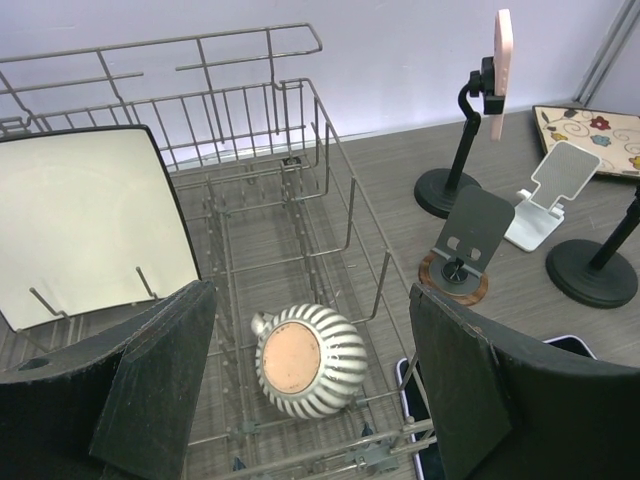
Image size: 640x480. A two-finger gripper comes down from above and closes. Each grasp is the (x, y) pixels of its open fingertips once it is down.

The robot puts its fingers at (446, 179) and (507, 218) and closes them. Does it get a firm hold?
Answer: No

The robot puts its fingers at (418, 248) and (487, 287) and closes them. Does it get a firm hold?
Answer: No

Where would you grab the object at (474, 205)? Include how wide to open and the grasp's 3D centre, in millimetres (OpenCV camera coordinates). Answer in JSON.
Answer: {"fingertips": [[446, 198], [519, 232]], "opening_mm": 90, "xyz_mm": [189, -32, 461]}

